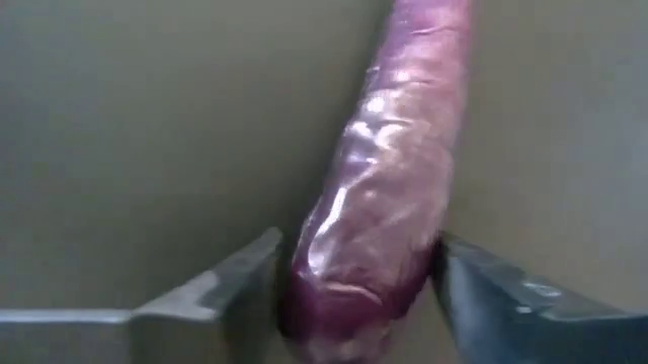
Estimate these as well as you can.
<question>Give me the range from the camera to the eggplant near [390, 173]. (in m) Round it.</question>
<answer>0.09</answer>
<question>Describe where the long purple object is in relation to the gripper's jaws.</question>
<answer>The long purple object is between the gripper's two jaws.</answer>
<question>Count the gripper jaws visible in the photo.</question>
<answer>There are two gripper jaws visible.</answer>
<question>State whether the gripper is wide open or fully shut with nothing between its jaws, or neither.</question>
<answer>Neither; it's partly open around an object.</answer>
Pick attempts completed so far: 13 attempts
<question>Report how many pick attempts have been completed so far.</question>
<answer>13 attempts have been completed so far.</answer>
